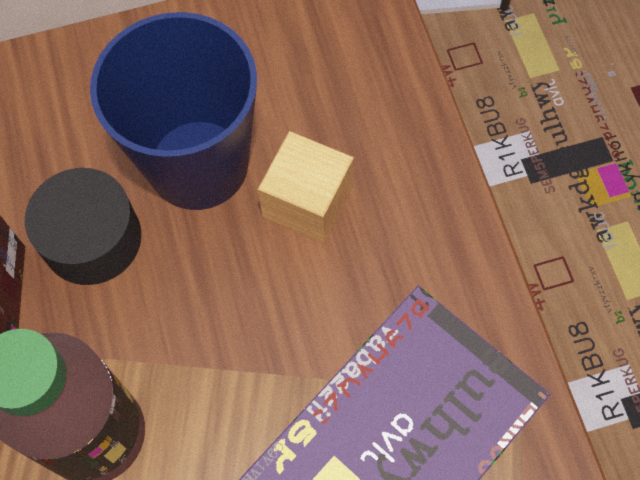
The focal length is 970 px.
I'd like to know the distance between the bottle at (x=66, y=407) and the cylinder at (x=83, y=226).
1: 0.180 m
2: 0.128 m
Answer: 2: 0.128 m
how far away is the bottle at (x=66, y=407) from the camera in this shot
1: 0.188 m
2: 0.370 m
Answer: 2: 0.370 m
So which is further, the cup at (x=179, y=105) or the spot at pixel (x=592, y=349)?
1: the spot at pixel (x=592, y=349)
2: the cup at (x=179, y=105)
Answer: 1: the spot at pixel (x=592, y=349)
